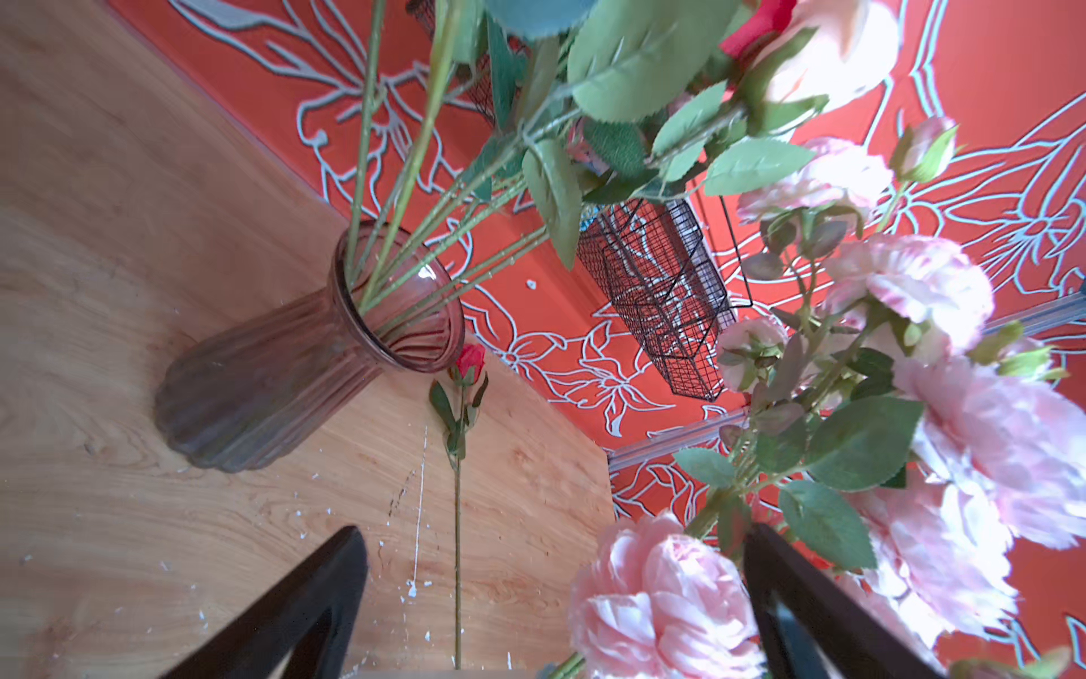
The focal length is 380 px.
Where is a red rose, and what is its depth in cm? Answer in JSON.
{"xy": [473, 357], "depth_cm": 56.4}
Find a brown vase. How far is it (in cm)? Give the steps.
Location: (258, 385)
Edge pixels: (159, 429), (447, 273)
Apparent span = sqrt((447 - 159)^2 + (429 - 273)^2) = 328 px
Actual span ≈ 22.5 cm
Distance = focal length * actual span / apparent span = 380 * 22.5 / 328 = 26.1 cm
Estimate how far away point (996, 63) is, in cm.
43.1
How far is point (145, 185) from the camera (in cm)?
32.7
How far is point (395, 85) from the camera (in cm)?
43.5
